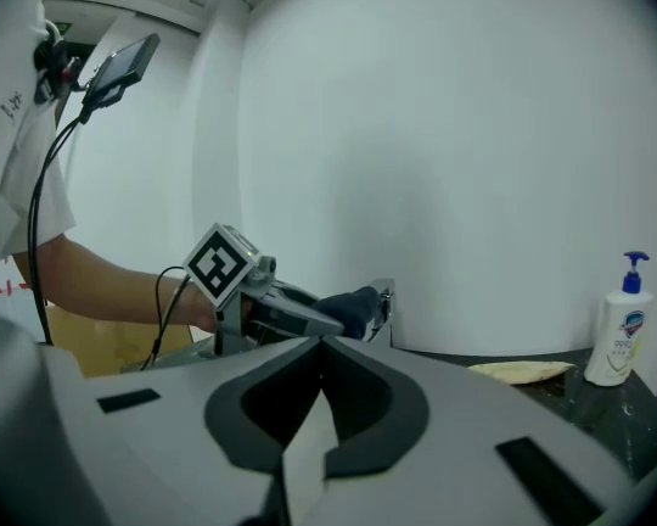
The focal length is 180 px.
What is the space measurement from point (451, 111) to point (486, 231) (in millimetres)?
262

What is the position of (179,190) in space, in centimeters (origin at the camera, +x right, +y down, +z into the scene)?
(-60.1, -28.5, 57.6)

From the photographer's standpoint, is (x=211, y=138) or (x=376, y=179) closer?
(x=376, y=179)

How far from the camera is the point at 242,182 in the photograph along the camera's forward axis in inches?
25.62

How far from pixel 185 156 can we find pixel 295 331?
783 mm

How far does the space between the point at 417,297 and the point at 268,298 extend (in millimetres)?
332

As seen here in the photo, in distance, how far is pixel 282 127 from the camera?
1.668 feet

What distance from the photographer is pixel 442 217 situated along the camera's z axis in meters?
0.336

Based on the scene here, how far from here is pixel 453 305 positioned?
1.144 ft

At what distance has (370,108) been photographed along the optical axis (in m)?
0.362

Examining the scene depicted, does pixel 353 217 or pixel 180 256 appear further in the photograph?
pixel 180 256

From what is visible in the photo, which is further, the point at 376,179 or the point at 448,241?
the point at 376,179

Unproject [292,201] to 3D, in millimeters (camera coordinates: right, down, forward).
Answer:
(-109, -187, 531)

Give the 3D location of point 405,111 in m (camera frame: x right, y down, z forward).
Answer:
(0.181, -0.340, 0.323)

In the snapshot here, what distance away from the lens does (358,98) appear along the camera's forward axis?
36.9 centimetres

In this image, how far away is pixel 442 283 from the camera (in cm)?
35.6

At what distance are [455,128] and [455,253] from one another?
0.262 m

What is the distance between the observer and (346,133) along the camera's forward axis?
1.335ft

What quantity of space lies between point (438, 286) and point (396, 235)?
14.4cm

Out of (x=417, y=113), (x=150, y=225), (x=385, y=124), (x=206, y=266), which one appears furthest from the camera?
(x=150, y=225)

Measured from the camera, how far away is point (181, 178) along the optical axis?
55.3 centimetres

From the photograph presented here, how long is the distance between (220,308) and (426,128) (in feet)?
1.592

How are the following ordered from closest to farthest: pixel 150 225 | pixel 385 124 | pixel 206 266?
pixel 206 266 < pixel 385 124 < pixel 150 225
